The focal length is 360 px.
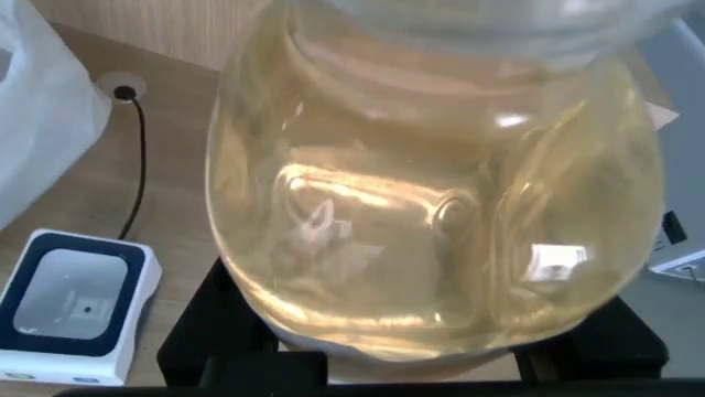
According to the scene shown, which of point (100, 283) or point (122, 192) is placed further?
point (122, 192)

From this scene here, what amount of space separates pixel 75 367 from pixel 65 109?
0.777 feet

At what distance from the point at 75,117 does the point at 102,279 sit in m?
0.174

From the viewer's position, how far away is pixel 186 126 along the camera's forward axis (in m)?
0.477

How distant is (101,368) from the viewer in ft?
0.896

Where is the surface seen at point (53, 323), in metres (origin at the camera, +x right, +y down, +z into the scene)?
(-0.229, 0.099, 0.277)

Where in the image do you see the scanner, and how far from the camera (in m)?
[72,303], 0.287 m

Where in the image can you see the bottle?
[434,189]

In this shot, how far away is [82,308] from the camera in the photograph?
11.31 inches

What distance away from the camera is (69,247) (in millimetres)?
301

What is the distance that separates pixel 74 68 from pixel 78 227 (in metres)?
0.161

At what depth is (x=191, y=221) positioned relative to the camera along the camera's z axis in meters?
0.415

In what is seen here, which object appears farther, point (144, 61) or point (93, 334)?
point (144, 61)

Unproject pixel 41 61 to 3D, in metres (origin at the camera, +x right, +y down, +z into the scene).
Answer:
(-0.276, -0.120, 0.322)

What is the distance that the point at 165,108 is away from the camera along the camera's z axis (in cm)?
47.9

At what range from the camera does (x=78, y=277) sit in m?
0.296

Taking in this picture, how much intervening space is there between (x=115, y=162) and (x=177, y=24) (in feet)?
0.651

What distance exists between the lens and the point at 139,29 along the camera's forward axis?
1.575 ft

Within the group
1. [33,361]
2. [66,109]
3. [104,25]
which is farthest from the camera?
[104,25]
